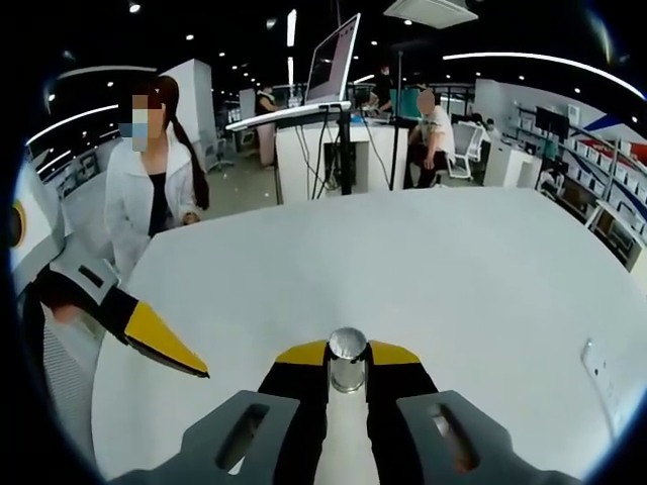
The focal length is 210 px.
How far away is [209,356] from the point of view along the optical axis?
0.490 feet

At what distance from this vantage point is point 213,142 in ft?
11.40

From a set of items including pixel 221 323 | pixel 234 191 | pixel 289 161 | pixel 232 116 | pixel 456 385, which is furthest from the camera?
pixel 232 116

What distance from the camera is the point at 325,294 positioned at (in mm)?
212

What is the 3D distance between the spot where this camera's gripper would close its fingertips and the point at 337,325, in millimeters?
58

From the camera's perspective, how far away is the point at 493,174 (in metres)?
2.40

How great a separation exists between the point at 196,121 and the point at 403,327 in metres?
4.29

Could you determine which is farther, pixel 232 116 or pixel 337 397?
pixel 232 116

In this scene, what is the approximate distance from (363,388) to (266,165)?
3657 mm

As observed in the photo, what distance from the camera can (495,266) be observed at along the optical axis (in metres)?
0.23

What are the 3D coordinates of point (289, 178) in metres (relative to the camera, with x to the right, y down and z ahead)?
(-0.360, -0.521, 1.549)

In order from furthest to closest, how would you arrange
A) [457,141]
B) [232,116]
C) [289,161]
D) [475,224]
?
[232,116] → [457,141] → [289,161] → [475,224]

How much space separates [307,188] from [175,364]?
5.623ft

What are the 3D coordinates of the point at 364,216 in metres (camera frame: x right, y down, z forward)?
(0.044, -0.048, 0.338)

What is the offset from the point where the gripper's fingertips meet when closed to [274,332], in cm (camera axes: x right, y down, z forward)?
(-6.0, 1.5, 5.0)

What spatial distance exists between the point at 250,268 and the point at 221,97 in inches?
205.68

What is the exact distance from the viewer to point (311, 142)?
1.56 m

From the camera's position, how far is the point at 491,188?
481 mm

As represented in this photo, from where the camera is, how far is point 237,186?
2735 millimetres

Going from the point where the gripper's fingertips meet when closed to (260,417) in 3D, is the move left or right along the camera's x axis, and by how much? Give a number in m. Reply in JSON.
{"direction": "left", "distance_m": 0.026}

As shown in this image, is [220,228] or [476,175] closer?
[220,228]

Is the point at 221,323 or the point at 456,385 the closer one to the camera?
the point at 456,385

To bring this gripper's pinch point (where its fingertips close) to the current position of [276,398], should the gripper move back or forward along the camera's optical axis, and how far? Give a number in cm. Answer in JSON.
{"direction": "back", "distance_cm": 7.2}

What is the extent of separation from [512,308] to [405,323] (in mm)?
136

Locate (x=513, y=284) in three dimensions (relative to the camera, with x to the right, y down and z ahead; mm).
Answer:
(227, 49, 204)

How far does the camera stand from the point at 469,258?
0.817ft

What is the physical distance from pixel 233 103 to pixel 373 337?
5.33 meters
